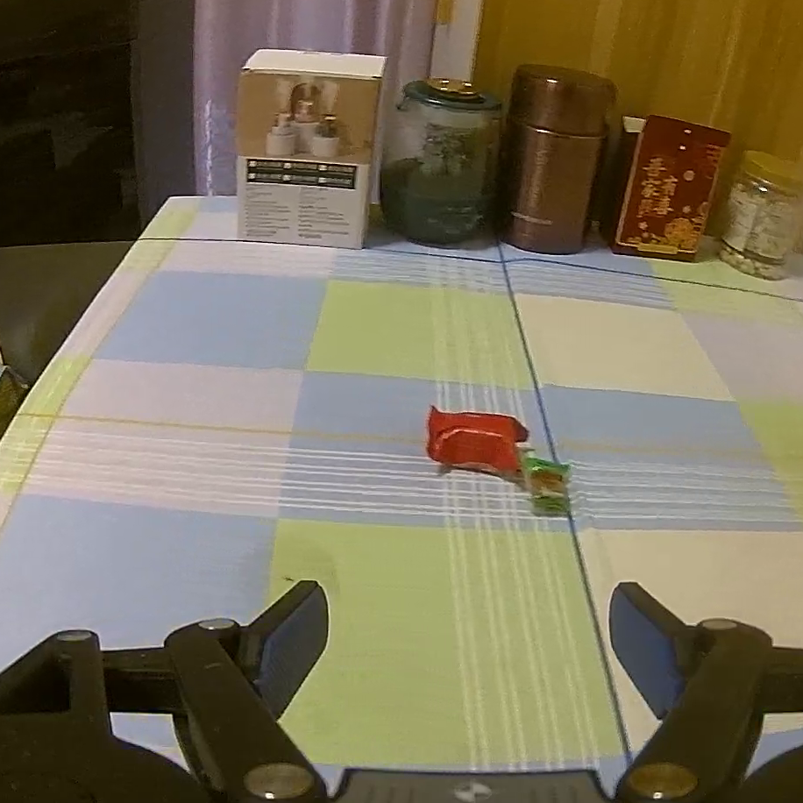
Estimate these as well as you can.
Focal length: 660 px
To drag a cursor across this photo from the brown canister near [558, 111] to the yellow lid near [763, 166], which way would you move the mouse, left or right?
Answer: right
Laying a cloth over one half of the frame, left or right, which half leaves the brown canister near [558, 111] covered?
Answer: right
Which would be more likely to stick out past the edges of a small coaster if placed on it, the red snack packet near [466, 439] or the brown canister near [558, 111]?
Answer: the brown canister
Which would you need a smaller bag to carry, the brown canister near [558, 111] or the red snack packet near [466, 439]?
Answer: the red snack packet
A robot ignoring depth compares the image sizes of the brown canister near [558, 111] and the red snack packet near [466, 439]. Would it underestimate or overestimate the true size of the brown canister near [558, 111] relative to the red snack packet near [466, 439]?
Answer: underestimate
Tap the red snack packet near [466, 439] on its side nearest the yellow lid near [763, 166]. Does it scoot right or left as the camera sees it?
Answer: left
